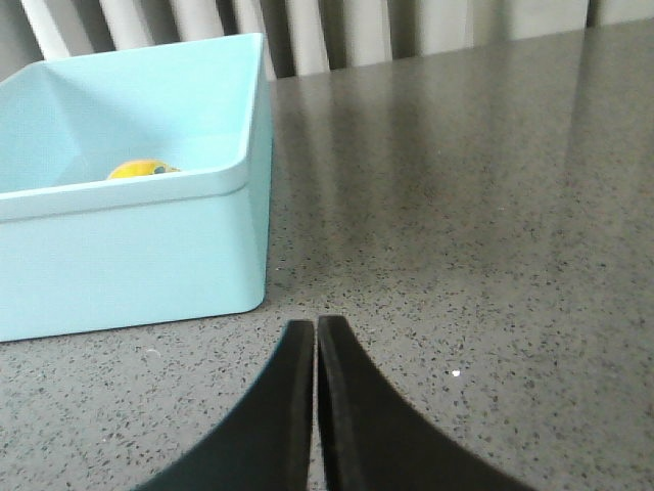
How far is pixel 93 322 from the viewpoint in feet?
0.99

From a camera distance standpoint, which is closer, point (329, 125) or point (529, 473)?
point (529, 473)

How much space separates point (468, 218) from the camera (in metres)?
0.37

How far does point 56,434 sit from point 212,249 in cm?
11.7

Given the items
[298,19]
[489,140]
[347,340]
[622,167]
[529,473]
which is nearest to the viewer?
[347,340]

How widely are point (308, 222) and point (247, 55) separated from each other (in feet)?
0.74

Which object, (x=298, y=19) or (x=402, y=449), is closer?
(x=402, y=449)

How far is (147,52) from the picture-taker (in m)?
0.51

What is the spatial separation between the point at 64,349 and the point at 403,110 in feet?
1.36

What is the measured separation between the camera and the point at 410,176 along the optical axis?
43.7cm

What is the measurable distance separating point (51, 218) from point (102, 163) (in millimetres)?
300

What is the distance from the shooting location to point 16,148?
17.49 inches

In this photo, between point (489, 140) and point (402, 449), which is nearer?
point (402, 449)

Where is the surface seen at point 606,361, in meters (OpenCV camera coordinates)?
(0.137, 0.068, 0.249)

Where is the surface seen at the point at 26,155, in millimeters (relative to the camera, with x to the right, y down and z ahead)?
(-273, -60, 457)

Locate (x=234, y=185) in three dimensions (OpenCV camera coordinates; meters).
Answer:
(-0.047, -0.019, 0.254)

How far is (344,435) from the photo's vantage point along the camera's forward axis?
71 millimetres

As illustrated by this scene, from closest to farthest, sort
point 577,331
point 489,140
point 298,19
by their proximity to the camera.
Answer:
point 577,331
point 489,140
point 298,19

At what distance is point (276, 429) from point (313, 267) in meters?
0.27

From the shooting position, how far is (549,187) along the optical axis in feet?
1.29

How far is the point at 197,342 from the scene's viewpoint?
292 mm

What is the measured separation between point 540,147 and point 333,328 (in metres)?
0.41

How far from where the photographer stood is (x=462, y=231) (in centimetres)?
35.8
